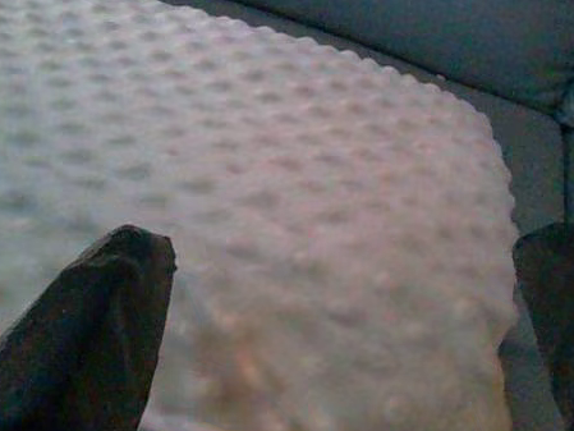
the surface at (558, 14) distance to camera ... 42.2 cm
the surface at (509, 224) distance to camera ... 19.2 cm
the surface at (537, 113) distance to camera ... 40.4 cm
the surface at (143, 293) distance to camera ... 8.6 cm
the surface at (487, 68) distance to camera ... 44.3 cm
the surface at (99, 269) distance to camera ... 7.7 cm
